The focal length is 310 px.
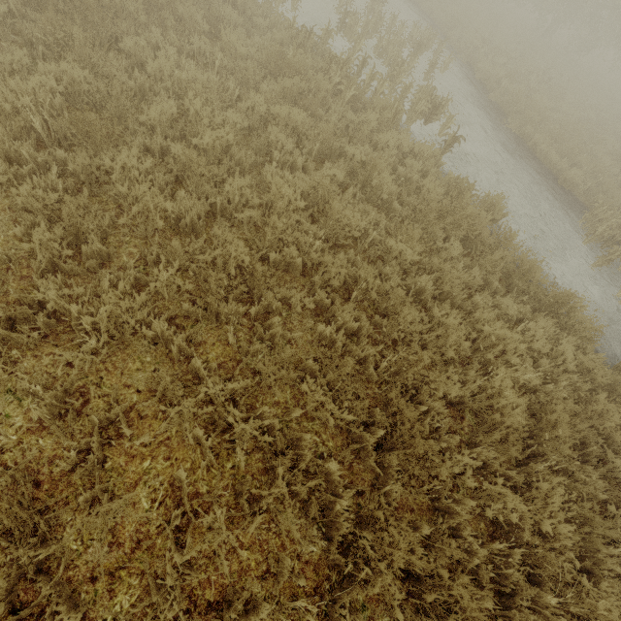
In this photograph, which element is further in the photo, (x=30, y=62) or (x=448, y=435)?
(x=30, y=62)

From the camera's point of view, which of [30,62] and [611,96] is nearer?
[30,62]

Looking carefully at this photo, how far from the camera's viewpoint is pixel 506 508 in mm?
3459

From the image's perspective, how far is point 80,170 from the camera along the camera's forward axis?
3.53m

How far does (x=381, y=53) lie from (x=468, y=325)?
10.00 meters

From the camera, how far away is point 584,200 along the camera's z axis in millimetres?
10156

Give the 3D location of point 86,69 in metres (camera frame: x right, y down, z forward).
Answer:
(-3.23, -3.48, 4.48)

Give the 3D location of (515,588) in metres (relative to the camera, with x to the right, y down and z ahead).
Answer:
(2.03, 2.75, 3.07)

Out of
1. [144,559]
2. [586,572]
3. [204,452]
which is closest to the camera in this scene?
[144,559]

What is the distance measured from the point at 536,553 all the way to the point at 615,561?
0.90 m

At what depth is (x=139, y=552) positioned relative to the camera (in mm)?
2385

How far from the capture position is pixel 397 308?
165 inches

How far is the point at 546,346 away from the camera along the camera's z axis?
4.75 metres

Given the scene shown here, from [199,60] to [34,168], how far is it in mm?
4188

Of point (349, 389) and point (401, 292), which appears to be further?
point (401, 292)

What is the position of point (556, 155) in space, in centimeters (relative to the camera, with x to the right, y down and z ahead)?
(819, -515, 1034)

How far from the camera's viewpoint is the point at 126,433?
2551mm

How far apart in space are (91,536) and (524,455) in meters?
4.64

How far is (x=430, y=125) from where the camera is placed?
9047 mm

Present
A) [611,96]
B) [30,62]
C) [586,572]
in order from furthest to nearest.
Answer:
1. [611,96]
2. [30,62]
3. [586,572]

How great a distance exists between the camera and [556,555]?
3070mm

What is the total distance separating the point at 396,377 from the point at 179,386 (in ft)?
8.14

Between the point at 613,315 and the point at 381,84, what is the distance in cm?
762
